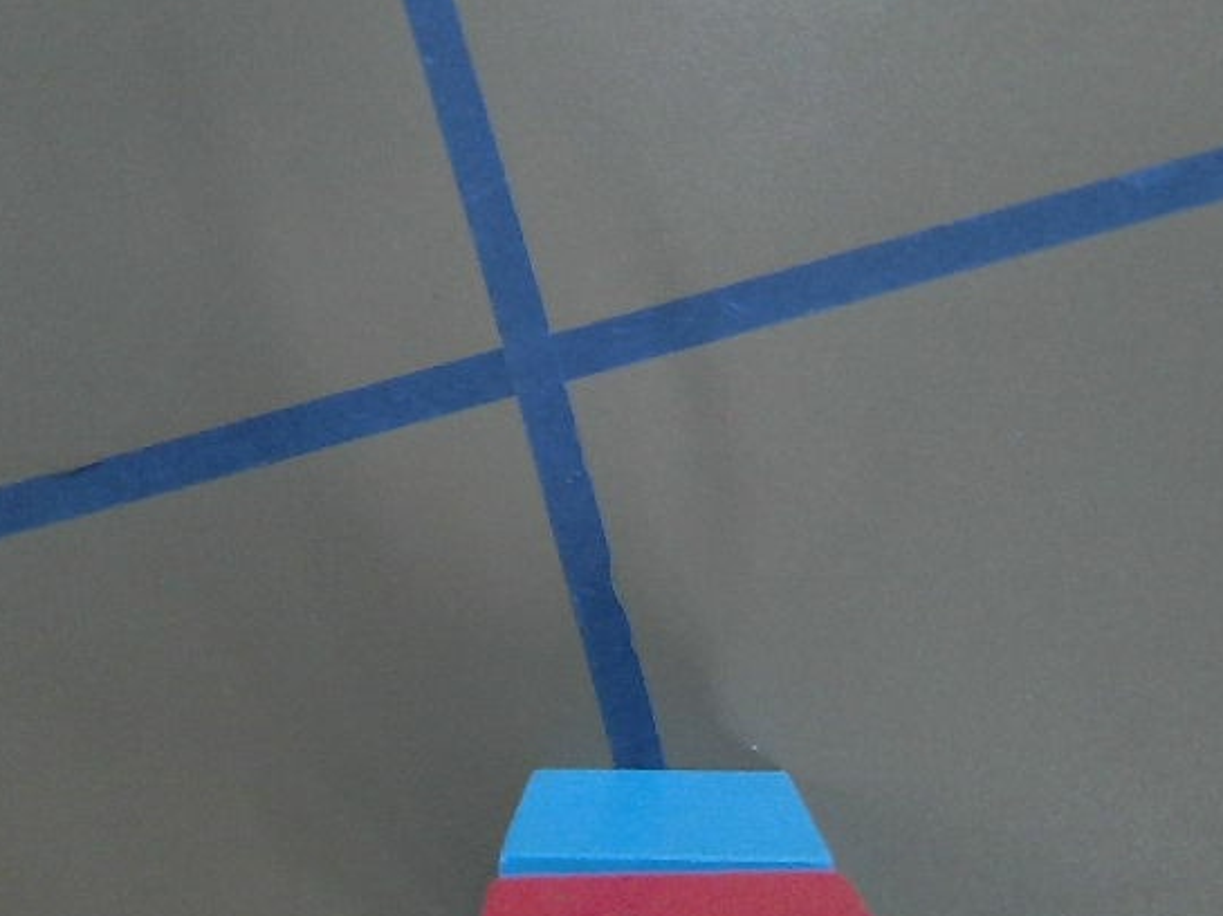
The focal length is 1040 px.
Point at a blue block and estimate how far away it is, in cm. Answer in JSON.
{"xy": [582, 818], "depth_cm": 17.5}
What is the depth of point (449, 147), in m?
0.212
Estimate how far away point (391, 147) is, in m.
0.212
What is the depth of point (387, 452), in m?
0.210
